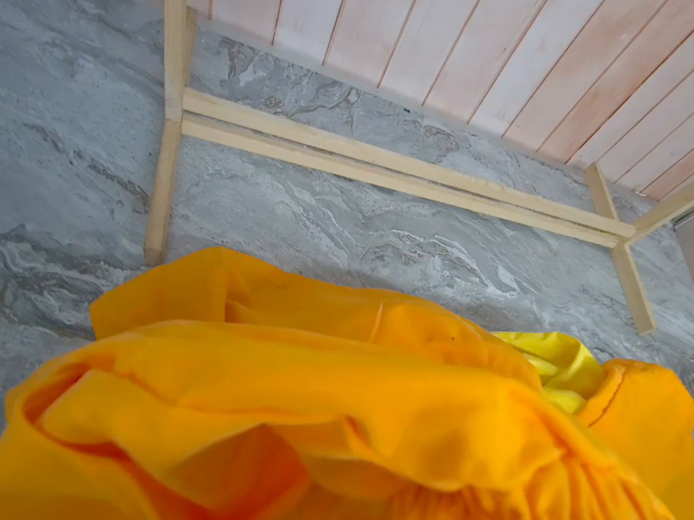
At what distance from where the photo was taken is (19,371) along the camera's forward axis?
286 mm

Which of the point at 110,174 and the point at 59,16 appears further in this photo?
the point at 59,16

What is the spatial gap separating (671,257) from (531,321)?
37.8 centimetres

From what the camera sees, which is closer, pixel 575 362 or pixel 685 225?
pixel 575 362

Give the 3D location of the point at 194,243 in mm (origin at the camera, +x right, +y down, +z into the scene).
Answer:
(-123, -10, 366)

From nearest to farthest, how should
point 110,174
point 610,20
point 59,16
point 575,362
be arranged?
1. point 575,362
2. point 110,174
3. point 59,16
4. point 610,20

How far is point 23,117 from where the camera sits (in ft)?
1.22

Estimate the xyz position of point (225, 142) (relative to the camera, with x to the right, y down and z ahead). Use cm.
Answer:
(-10.8, -9.9, 41.5)

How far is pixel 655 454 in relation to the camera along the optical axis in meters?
0.26

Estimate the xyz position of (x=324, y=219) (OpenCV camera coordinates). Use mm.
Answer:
(-19, -35, 424)

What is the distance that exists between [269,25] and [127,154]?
0.762 feet

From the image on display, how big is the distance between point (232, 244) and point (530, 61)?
44.2 cm

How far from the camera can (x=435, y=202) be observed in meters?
0.49

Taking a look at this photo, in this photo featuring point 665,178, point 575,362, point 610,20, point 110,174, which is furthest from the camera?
point 665,178

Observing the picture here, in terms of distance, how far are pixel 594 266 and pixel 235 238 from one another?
18.49 inches

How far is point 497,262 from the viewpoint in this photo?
481mm

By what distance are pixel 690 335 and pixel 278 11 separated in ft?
2.27

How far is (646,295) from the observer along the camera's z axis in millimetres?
560

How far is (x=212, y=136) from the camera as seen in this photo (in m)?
0.41

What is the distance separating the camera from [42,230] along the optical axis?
1.097 ft

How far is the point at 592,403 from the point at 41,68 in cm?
49.6

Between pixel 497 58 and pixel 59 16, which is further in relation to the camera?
pixel 497 58

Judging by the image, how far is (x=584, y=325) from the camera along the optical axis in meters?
0.48
